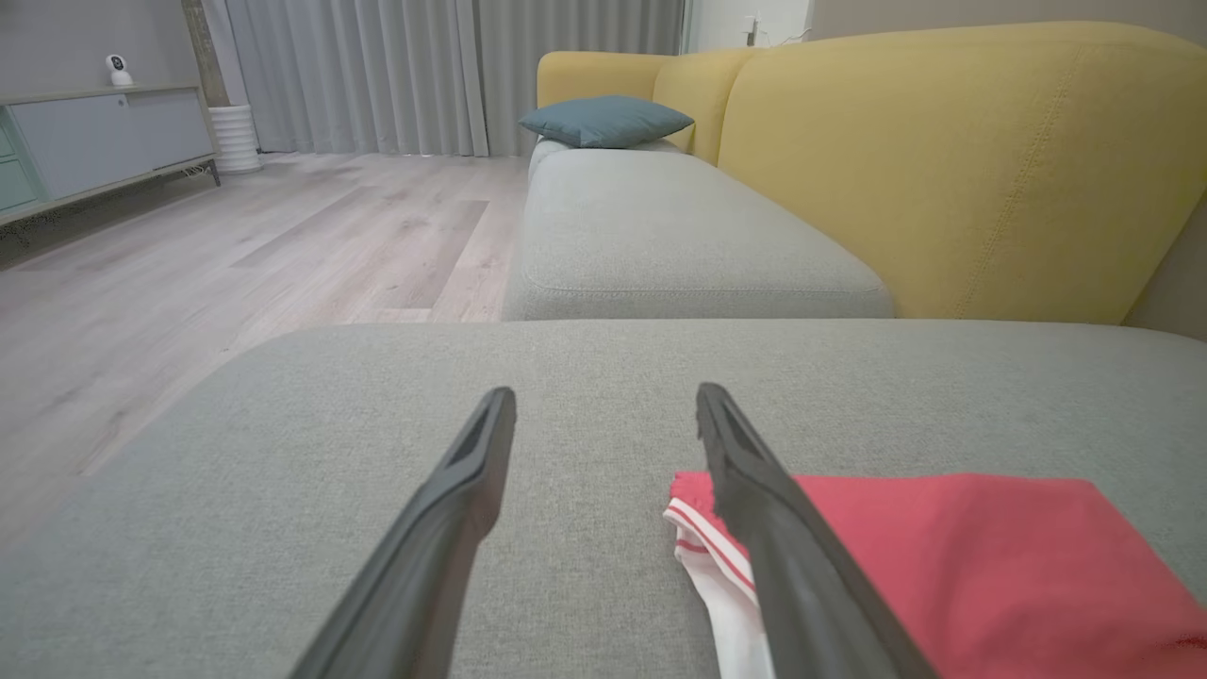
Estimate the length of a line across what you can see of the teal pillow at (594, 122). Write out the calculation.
True size: about 65.8 cm
Opposite edges: (520, 122), (693, 122)
Size in pixels = 693 - 520 = 173 px
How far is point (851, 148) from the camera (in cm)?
81.7
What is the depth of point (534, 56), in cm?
319.9
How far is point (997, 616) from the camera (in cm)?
16.0
